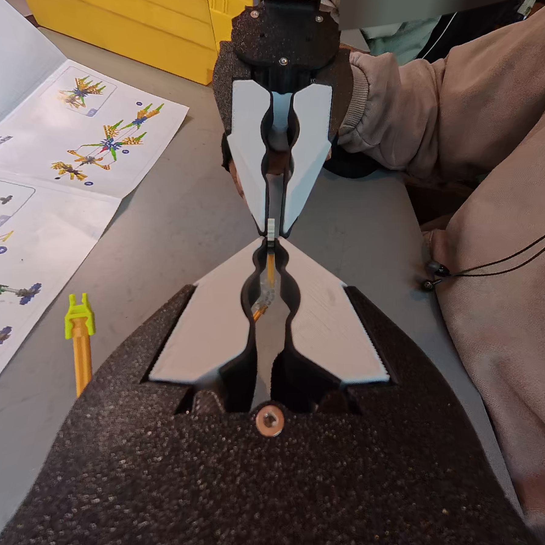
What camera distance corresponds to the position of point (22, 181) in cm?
21.0

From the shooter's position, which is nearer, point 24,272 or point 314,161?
point 314,161

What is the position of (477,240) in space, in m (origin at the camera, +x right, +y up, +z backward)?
(0.187, 0.029, -0.221)

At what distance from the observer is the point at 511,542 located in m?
0.041

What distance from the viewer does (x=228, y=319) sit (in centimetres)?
8.3

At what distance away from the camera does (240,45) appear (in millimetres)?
155

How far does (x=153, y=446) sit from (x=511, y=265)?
0.861 feet

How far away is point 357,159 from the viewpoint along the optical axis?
328 mm

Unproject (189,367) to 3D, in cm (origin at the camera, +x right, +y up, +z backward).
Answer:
(-2.2, -2.6, -6.8)

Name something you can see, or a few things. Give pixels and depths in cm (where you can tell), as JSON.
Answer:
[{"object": "yellow-green clip", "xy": [79, 316], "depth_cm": 10.9}, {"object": "orange rod", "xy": [271, 268]}, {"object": "grey table", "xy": [178, 226], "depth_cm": 22.2}, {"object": "clear connector", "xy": [267, 295]}]

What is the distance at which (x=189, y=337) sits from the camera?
7.6 cm

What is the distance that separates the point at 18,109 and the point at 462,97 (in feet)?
1.585

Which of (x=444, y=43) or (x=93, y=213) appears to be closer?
(x=93, y=213)

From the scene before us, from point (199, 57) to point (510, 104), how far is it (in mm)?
395

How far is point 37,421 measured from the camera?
0.434ft

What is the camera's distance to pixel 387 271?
25.1 centimetres

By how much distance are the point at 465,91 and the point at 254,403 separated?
0.391m

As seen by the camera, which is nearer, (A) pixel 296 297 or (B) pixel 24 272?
(A) pixel 296 297
